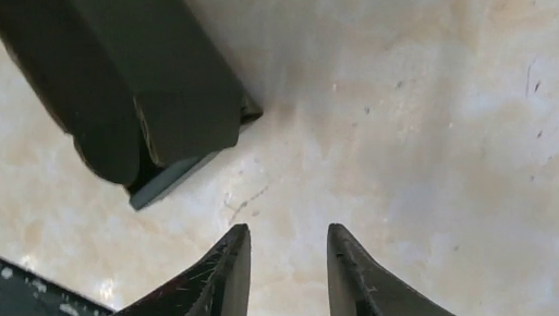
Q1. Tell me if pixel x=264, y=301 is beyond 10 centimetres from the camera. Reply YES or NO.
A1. YES

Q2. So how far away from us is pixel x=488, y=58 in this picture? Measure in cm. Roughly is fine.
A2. I'd say 19 centimetres.

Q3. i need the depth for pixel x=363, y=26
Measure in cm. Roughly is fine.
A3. Looks like 20 centimetres.

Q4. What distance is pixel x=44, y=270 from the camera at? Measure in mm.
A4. It's about 323 millimetres away.

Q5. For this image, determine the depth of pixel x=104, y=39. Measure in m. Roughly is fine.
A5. It's roughly 0.15 metres from the lens.

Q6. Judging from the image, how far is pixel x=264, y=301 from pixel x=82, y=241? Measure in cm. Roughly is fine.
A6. About 13 centimetres apart.

